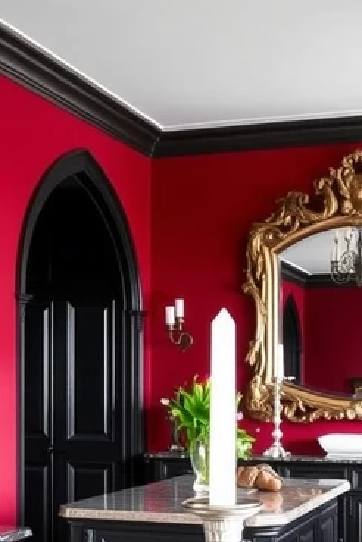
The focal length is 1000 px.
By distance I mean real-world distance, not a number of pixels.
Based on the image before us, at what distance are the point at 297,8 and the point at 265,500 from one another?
2152 millimetres

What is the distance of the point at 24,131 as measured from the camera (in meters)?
5.30

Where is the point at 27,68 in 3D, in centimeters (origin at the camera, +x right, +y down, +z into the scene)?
(-77, -101, 517)

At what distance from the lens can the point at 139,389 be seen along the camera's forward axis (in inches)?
261

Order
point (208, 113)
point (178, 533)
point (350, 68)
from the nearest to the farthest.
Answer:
1. point (178, 533)
2. point (350, 68)
3. point (208, 113)

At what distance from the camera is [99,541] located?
12.1ft

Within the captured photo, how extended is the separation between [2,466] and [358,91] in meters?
2.91

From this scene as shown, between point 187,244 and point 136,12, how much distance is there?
2530 mm

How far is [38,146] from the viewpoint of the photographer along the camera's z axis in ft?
17.9

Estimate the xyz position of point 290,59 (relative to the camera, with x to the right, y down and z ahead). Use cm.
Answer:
(56, -107, 527)

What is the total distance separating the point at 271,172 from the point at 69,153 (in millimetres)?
1555

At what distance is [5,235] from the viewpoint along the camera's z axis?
201 inches

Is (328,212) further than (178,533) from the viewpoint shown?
Yes

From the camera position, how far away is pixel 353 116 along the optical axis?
6392mm

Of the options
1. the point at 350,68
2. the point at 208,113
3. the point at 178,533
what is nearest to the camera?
the point at 178,533

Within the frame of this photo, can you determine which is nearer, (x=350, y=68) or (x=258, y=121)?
(x=350, y=68)

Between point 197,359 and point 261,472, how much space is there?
8.76 ft

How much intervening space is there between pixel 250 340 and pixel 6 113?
2.35m

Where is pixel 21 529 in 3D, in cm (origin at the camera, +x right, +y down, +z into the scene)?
(-58, 94, 355)

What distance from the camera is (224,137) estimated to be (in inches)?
266

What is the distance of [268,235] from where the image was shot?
659 centimetres

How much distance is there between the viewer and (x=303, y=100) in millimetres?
6092
